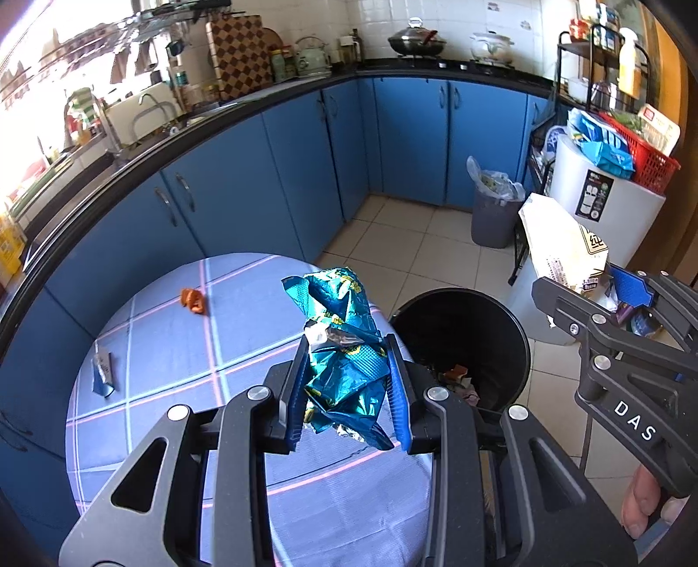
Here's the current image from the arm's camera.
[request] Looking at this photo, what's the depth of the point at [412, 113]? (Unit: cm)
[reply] 108.9 cm.
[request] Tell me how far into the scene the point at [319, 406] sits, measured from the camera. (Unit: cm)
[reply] 8.4 cm.
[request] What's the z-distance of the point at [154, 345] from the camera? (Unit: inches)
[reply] 12.3 in.
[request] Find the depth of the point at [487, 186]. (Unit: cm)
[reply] 105.8 cm.
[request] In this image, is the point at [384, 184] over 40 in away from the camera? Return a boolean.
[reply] True
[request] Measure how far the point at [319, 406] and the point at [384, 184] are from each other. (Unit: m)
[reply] 1.541 m.
